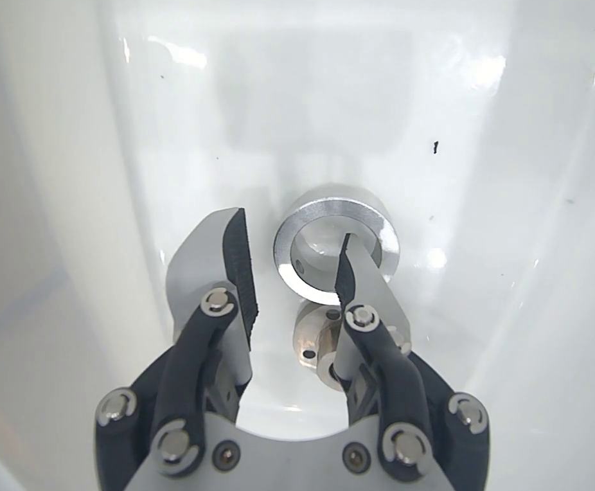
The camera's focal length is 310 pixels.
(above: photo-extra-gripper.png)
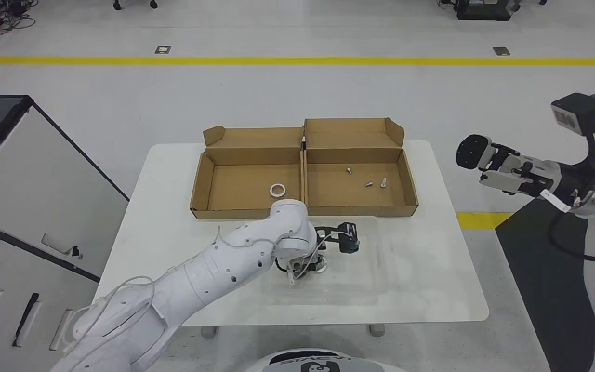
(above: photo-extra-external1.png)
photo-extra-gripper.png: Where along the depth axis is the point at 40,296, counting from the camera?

about 0.146m

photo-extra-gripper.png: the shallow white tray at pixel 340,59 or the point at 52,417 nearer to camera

the shallow white tray at pixel 340,59

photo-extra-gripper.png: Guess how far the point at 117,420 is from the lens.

about 0.067m

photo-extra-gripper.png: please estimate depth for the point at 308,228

about 0.131m

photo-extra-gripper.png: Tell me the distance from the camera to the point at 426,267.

about 0.139m

